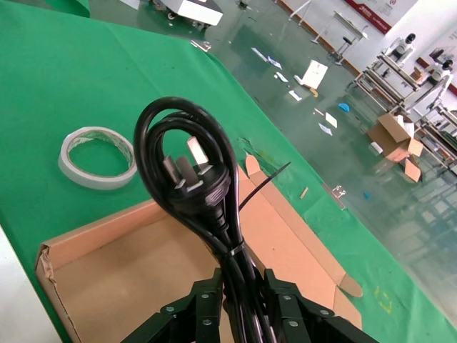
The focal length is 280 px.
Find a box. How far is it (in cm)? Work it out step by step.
Location: (397, 144)
Opposite edges: (376, 124), (409, 155)
Span in the image = sqrt((409 - 376)**2 + (155 - 124)**2) = 45 px
Actual span ~ 57.7 cm
Depth = focal length * actual span / span in the image = 280 * 57.7 / 45 = 359.0 cm
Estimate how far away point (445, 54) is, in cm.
567.9
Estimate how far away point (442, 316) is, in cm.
57.6
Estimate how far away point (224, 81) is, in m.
0.719
